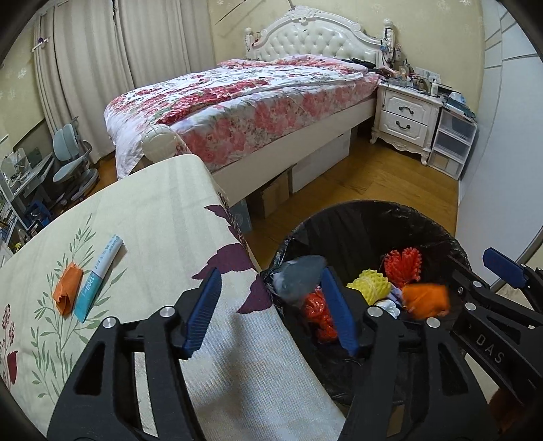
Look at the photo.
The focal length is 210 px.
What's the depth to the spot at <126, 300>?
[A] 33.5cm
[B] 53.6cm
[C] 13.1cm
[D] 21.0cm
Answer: C
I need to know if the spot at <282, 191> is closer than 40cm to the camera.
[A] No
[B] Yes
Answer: A
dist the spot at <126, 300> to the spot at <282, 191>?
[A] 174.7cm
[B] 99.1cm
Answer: B
